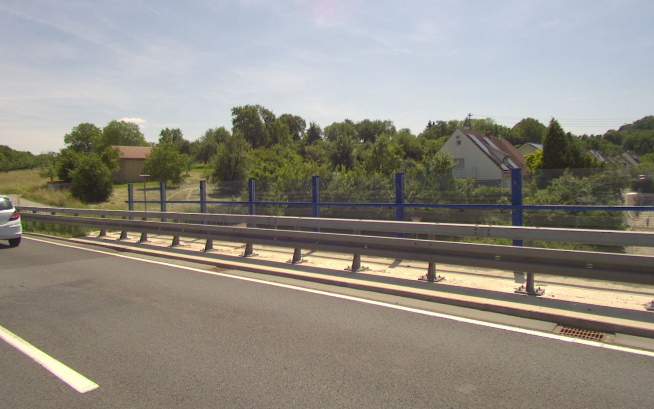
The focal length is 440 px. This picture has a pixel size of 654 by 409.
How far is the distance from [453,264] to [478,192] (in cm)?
3522

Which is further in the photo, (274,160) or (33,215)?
(274,160)

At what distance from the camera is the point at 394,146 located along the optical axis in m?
36.0

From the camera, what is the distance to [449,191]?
125 ft

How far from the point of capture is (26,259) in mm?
10634

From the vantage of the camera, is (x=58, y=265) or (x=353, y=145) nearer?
(x=58, y=265)

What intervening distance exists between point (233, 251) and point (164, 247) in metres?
2.47

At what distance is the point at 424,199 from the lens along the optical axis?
3340 cm

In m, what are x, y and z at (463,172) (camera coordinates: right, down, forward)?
(14.51, -3.36, 48.55)

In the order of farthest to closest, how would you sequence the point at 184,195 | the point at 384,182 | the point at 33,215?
1. the point at 184,195
2. the point at 384,182
3. the point at 33,215

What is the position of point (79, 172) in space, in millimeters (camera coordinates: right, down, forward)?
(-26878, -3332, 45358)

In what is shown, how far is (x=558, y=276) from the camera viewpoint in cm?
555

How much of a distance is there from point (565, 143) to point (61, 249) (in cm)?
5288

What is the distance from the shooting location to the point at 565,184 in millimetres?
43038

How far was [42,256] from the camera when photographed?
10621 millimetres

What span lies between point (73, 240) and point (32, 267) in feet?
15.1

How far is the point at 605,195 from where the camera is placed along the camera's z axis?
42865 millimetres

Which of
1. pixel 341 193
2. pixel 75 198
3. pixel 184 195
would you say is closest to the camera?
pixel 341 193

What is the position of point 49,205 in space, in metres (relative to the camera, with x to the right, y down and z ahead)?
(-30.88, 0.09, 46.38)

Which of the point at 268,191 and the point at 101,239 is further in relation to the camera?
the point at 268,191

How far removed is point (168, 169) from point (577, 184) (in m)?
51.6

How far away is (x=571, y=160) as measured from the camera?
161ft

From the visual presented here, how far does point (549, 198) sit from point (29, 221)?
42.4m
